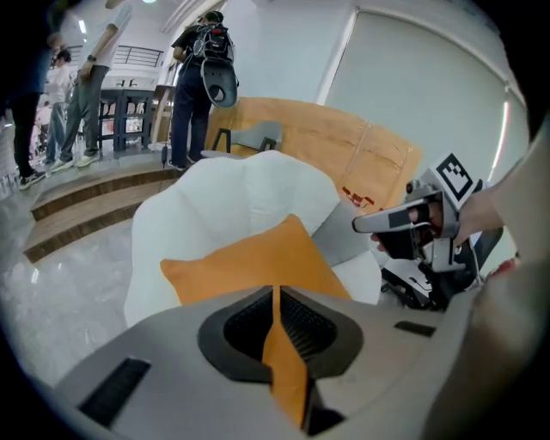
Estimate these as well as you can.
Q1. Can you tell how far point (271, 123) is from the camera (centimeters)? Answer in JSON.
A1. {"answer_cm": 94.1}

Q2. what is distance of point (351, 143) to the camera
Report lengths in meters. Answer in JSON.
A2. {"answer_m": 0.742}

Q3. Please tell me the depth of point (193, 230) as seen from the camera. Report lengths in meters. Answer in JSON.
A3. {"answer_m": 0.305}

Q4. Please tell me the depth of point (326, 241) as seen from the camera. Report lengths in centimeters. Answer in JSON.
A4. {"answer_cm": 53.8}

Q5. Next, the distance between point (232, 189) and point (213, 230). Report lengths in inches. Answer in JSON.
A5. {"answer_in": 6.0}

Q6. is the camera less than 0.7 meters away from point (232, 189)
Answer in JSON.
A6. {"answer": true}

